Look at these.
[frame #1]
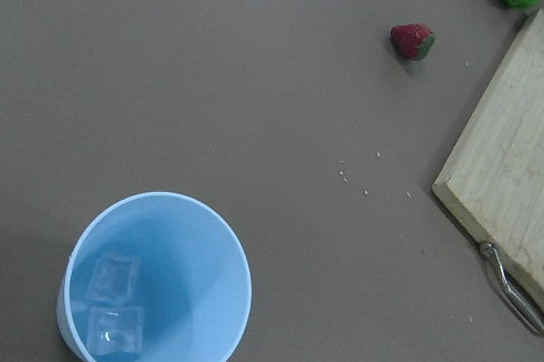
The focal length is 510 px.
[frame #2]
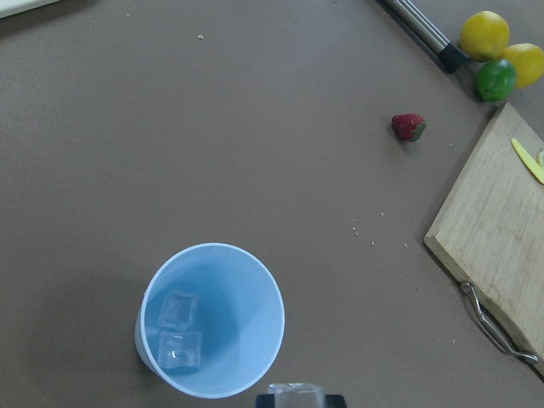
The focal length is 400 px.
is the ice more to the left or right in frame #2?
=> left
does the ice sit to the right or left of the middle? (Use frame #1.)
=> left
